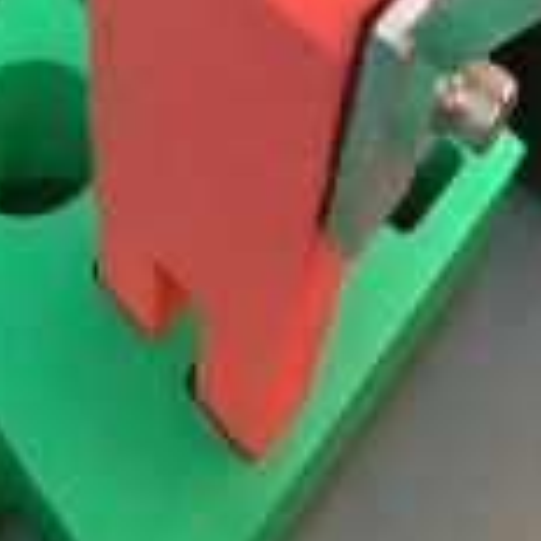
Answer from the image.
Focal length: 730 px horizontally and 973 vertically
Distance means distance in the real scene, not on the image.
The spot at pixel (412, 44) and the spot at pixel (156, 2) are 5.0 cm apart.
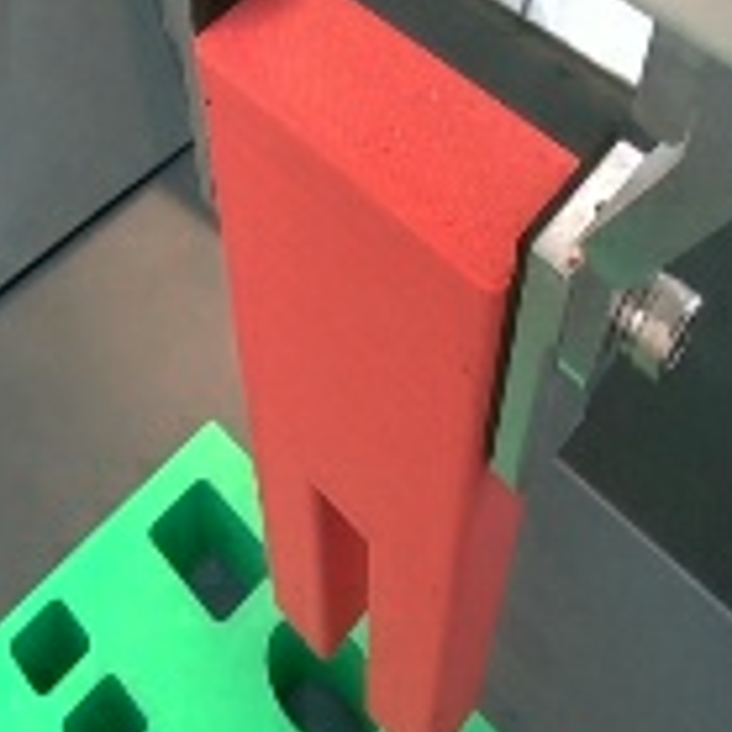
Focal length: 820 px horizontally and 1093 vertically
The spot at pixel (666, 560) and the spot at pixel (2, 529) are 34.7 cm apart.
